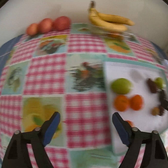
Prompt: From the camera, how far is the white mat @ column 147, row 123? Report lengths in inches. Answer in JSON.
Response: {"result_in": 5.9}

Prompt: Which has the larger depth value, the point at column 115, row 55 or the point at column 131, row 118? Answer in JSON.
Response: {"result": "point at column 115, row 55"}

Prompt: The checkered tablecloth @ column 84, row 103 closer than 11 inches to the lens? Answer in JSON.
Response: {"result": true}

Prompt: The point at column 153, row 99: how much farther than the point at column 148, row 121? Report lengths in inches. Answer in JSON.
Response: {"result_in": 1.0}

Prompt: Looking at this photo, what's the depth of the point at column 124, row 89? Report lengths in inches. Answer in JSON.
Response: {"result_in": 6.2}

